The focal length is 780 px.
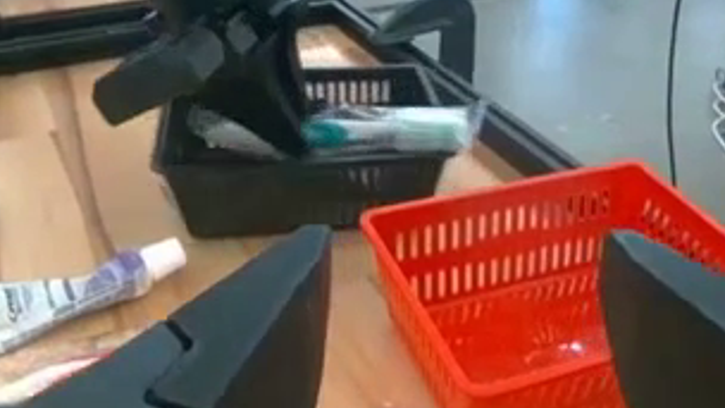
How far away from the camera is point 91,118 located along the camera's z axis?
532 millimetres

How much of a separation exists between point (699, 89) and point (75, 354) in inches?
95.89

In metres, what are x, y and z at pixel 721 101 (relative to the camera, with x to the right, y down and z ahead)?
(1.132, -0.322, 2.354)

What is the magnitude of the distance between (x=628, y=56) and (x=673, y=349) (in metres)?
2.77

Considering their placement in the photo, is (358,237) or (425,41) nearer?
(358,237)

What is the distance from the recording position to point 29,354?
1.159 ft

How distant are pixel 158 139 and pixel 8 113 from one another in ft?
0.61

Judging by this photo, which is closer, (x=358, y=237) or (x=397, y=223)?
(x=397, y=223)

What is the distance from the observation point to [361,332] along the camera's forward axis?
1.198 ft

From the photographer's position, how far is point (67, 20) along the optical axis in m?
0.63

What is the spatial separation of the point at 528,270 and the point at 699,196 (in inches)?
66.78

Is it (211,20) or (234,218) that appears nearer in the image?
(211,20)

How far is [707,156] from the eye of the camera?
2067mm

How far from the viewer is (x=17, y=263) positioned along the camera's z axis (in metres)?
0.41

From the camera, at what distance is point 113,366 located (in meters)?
0.07

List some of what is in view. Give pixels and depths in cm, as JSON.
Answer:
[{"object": "red basket", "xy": [547, 285], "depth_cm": 38.3}, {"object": "toothbrush", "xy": [394, 130], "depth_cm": 39.6}]

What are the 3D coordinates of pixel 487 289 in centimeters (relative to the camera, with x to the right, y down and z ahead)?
(6.1, 4.1, 37.9)

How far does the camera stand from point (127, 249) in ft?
1.33
